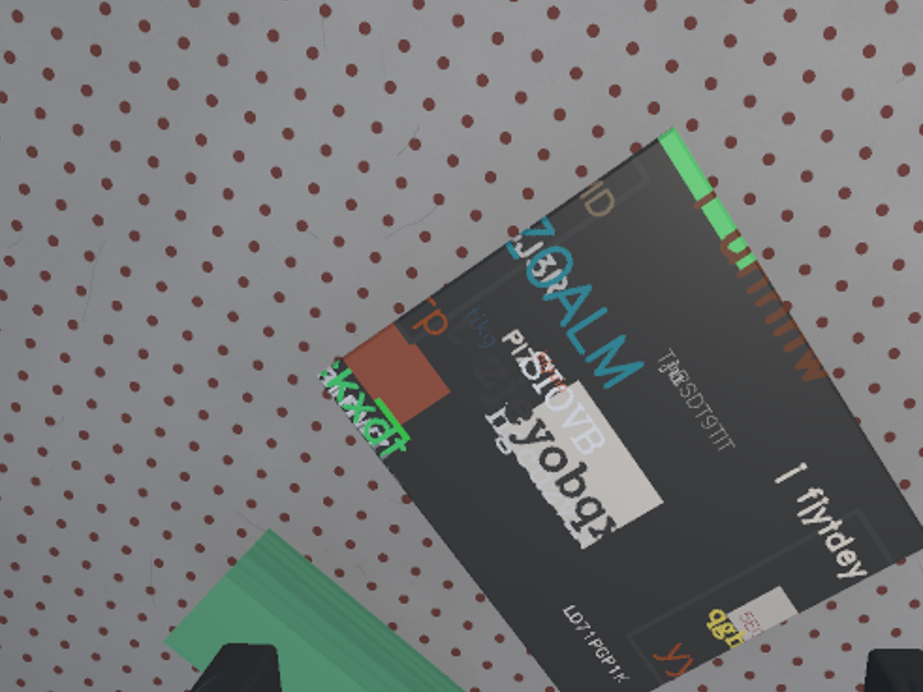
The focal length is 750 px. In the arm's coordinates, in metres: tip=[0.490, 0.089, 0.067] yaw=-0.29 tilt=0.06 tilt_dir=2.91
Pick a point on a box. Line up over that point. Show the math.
Box: pixel (626, 437)
Where the gripper would land: (588, 479)
Offset right in the image ≈ 0.009 m
Offset up in the image ≈ 0.011 m
Image right, in the arm's axes = (cos(yaw), sin(yaw)) = (cos(-0.29), sin(-0.29)) = (0.958, -0.286)
Image up, in the arm's axes = (-sin(yaw), cos(yaw)) = (0.286, 0.958)
Move = offset right × image right + offset up × image up = 0.009 × (0.958, -0.286) + 0.011 × (0.286, 0.958) = (0.012, 0.008) m
Goal = tip + move = (0.490, 0.089) + (0.012, 0.008) = (0.502, 0.097) m
Length of the move = √(0.012² + 0.008²) = 0.014 m
Lined up before the move (within 0.02 m)? 0.014 < 0.02, so yes
